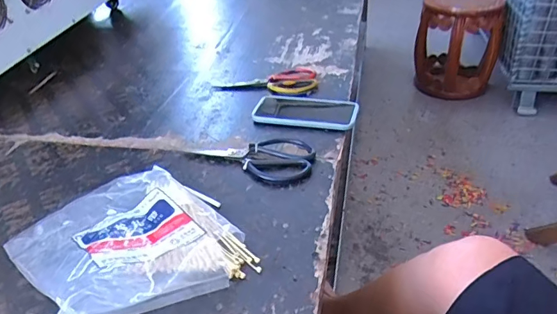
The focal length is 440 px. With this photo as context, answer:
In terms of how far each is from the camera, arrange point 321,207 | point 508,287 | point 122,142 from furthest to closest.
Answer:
point 122,142, point 321,207, point 508,287

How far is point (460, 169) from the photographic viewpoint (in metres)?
1.428

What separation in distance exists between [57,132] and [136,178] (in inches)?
8.69

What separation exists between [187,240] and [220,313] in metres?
0.093

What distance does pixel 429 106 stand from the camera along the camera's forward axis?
5.588ft

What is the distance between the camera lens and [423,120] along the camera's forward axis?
1.646 m

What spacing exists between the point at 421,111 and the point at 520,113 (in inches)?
14.33

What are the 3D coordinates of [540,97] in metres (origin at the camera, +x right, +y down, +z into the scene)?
(0.977, -0.223, 1.611)

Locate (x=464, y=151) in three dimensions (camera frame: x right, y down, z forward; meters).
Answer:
(0.642, -0.018, 1.492)

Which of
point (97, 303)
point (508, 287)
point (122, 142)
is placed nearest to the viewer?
point (97, 303)

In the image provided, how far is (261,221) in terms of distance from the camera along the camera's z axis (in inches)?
21.00

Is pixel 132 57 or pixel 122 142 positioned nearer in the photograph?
pixel 122 142

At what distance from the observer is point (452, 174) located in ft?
4.611

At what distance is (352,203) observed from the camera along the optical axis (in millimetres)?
1327

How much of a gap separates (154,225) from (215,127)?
0.248m

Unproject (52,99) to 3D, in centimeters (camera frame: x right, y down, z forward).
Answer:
(-42.8, -10.9, 85.2)

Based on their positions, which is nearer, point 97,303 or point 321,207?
point 97,303

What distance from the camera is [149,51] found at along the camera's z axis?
1047mm

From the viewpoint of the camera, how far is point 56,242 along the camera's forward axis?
1.677 ft

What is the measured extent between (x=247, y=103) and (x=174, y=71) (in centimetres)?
25.6

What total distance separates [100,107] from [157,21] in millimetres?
520

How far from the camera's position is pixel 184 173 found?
0.622m

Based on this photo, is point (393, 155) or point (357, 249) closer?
point (357, 249)
